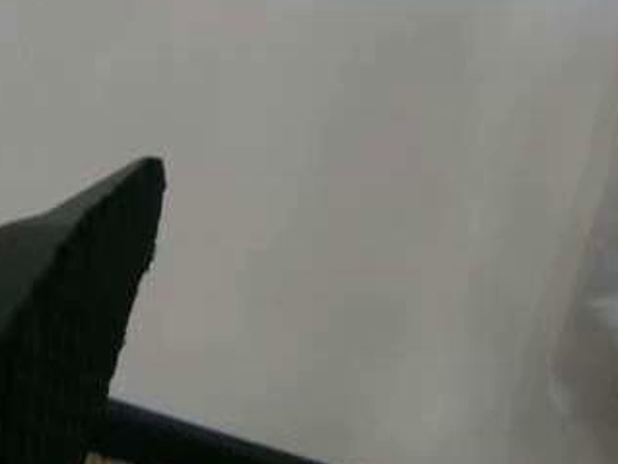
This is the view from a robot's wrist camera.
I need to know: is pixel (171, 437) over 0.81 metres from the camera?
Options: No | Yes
No
